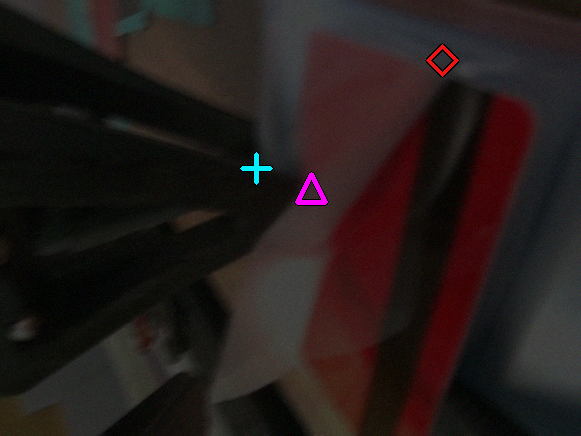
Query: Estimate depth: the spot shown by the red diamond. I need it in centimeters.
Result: 7.0 cm
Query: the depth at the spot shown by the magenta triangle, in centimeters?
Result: 10.4 cm
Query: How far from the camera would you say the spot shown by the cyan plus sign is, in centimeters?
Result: 10.0 cm
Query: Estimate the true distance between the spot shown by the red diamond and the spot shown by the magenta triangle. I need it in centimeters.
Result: 4.2 cm
